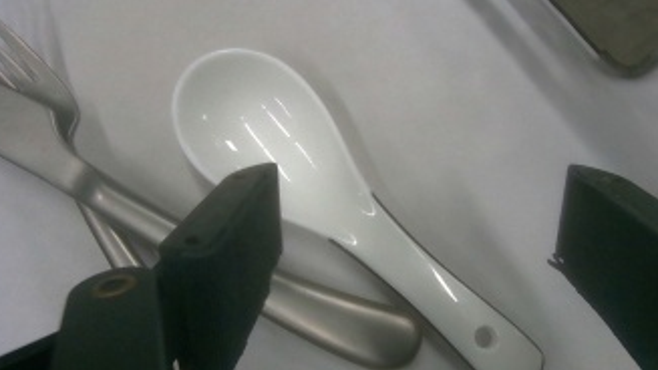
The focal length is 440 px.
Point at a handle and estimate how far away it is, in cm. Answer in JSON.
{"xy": [498, 348], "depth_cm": 11.8}
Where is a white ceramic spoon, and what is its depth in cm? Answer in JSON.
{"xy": [250, 115], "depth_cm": 13.8}
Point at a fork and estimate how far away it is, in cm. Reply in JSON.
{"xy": [357, 326], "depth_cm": 12.5}
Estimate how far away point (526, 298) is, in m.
0.13
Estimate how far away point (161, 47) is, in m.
0.16
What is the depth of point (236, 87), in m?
0.14
